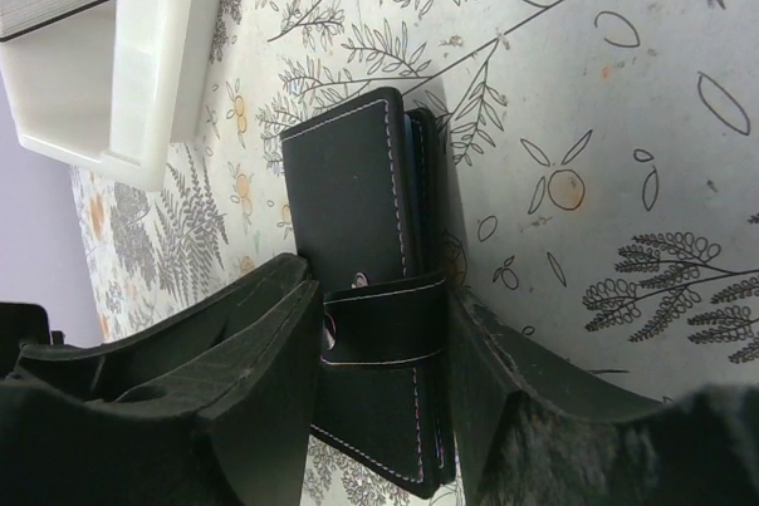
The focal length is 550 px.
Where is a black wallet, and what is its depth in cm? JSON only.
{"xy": [360, 151], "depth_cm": 15.5}
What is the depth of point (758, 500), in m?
0.030
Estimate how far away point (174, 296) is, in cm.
37.6
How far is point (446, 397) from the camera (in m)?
0.151
